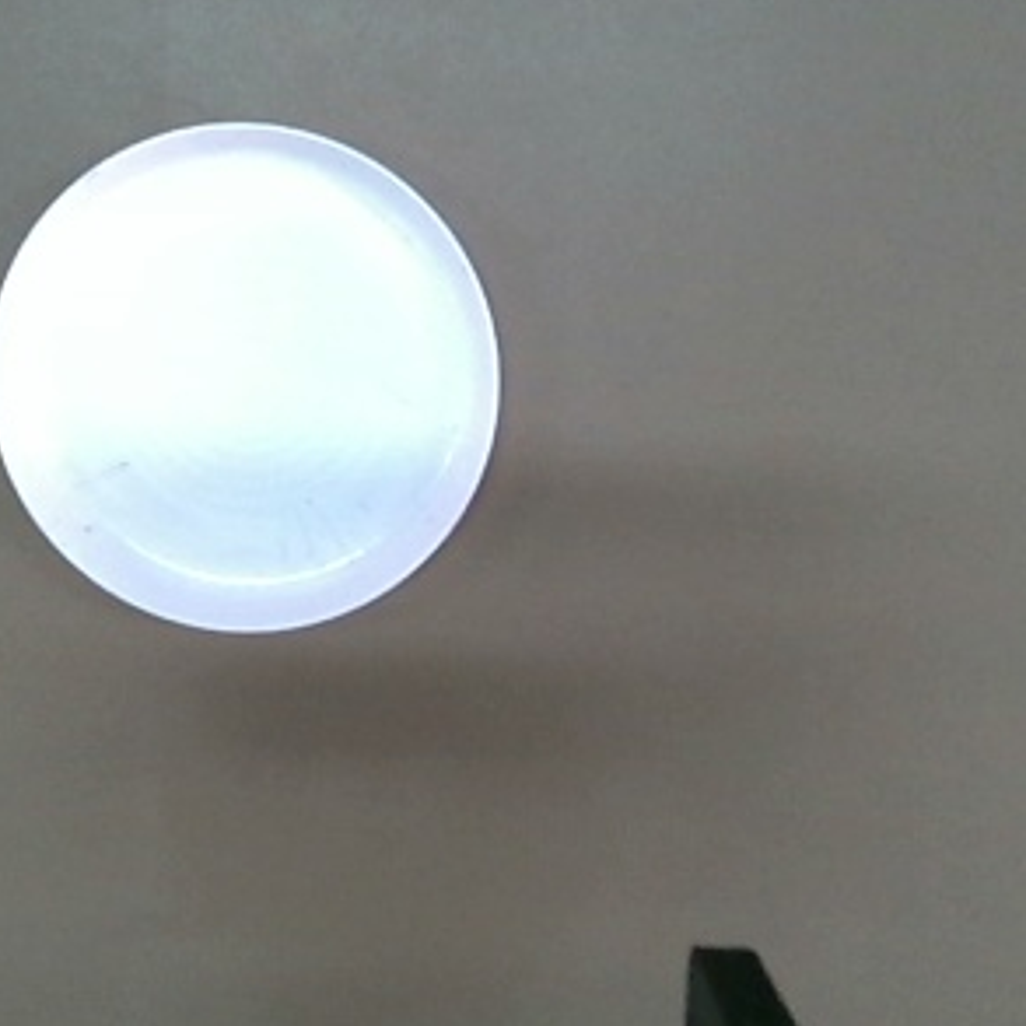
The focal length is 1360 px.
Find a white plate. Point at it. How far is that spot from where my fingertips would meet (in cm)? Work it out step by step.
Where the fingertips would meet: pixel (301, 978), depth ≈ 16.4 cm
White plate: pixel (246, 348), depth ≈ 50.1 cm
Forward = object depth - fingertip depth = 50.1 - 16.4 = 33.7 cm
Right of the fingertips ≈ -4.2 cm
Down from the fingertips ≈ -11.0 cm
Straight-line distance = √(forward² + right² + down²) = √(33.7² + (-4.2)² + (-11.0)²) = 35.7 cm
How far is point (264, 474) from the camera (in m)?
0.511
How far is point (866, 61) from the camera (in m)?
0.483
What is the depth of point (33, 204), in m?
0.496
